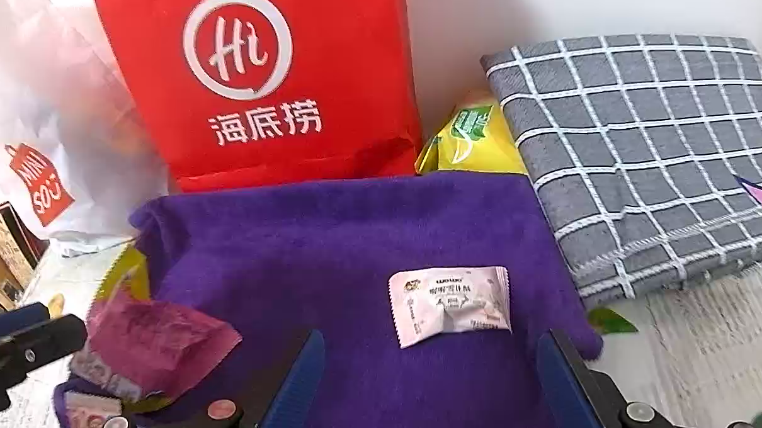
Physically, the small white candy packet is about 72mm in length.
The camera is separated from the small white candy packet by 229mm.
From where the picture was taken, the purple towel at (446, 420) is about 191mm away.
